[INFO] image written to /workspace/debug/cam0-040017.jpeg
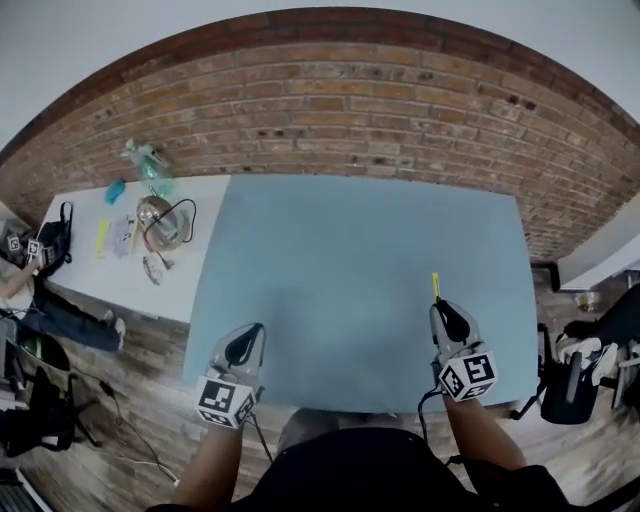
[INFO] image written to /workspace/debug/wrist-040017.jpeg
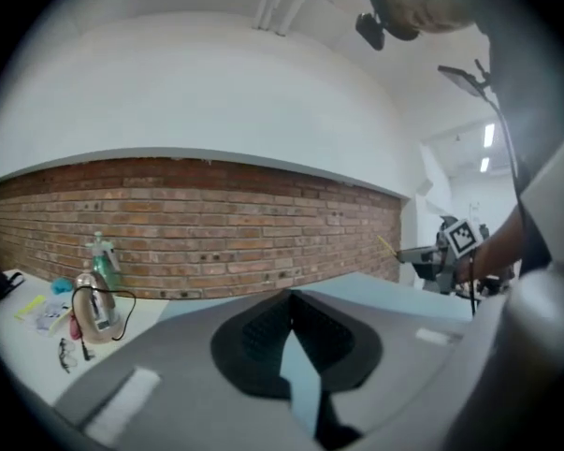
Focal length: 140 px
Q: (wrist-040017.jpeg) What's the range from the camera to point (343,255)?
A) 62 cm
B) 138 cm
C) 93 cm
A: C
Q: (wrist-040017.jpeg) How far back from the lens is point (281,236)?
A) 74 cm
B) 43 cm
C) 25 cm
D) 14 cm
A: A
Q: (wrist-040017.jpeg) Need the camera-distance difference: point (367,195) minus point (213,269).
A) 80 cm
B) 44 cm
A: B
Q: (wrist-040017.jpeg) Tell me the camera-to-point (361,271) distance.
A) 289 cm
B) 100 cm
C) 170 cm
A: B
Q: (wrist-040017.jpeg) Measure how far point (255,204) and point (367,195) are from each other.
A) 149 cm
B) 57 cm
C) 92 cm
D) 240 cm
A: C
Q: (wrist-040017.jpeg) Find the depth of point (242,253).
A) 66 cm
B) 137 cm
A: A
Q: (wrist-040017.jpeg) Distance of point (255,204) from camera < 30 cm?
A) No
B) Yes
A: A
